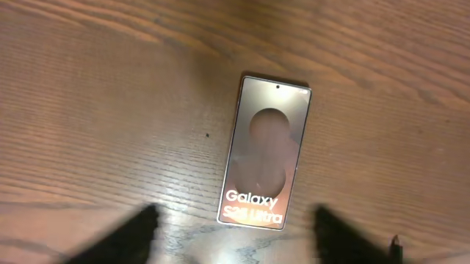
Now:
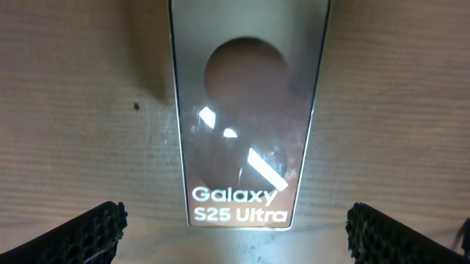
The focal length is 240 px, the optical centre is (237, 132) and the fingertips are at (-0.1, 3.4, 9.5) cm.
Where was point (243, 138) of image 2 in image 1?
[263, 161]
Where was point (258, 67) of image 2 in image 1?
[276, 123]
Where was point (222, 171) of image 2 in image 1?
[248, 181]
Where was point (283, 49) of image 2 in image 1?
[288, 116]
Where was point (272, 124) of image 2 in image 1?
[279, 154]
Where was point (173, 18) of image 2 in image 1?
[242, 94]
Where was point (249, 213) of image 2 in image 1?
[258, 214]
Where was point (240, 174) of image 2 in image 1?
[257, 184]
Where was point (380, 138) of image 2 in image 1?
[335, 173]
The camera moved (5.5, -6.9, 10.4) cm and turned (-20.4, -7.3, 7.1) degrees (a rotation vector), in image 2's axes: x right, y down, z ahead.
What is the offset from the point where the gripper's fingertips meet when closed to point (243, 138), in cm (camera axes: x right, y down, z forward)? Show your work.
In image 1: (263, 161)
Lens distortion: small
Without the rotation = (263, 161) rotated by (20.4, 7.3, -7.1) degrees = (294, 68)
Shift in y = 68 - 138 = -70 px
Pixels from centre = 68 - 132 = -64 px
Depth = (focal length * move down - pixels from centre * move ahead) / shift = (240 * (-6.9) - (-64) * 10.4) / (-70) = (-1656 - (-665.6)) / (-70) = -990.4 / (-70) = 14.1 cm
Right of the camera = (x - centre x) * depth / focal length = (243 - 237) * 14.1 / 240 = 0.4 cm
Down from the camera = (y - centre y) * depth / focal length = (138 - 132) * 14.1 / 240 = 0.4 cm
From the fingertips = (right, down, depth) - fingertips = (0.4, 0.4, 14.1) - (-0.1, 3.4, 9.5) = (0.5, -3.0, 4.6) cm
Between the fingers? no
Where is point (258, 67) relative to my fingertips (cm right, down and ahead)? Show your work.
In image 1: (276, 123)
Lens distortion: small
Without the rotation = (276, 123) rotated by (20.4, 7.3, -7.1) degrees = (306, 23)
Shift in x = 306 - 258 = 48 px
Pixels from centre = 306 - 237 = 69 px
Depth = (focal length * move right - pixels from centre * move ahead) / shift = (240 * 5.5 - 69 * 10.4) / 48 = (1320 - 717.6) / 48 = 602.4 / 48 = 12.5 cm
Right of the camera = (x - centre x) * depth / focal length = (258 - 237) * 12.5 / 240 = 1.1 cm
Down from the camera = (y - centre y) * depth / focal length = (67 - 132) * 12.5 / 240 = -3.4 cm
From the fingertips = (right, down, depth) - fingertips = (1.1, -3.4, 12.5) - (-0.1, 3.4, 9.5) = (1.2, -6.8, 3.0) cm
Between the fingers? no
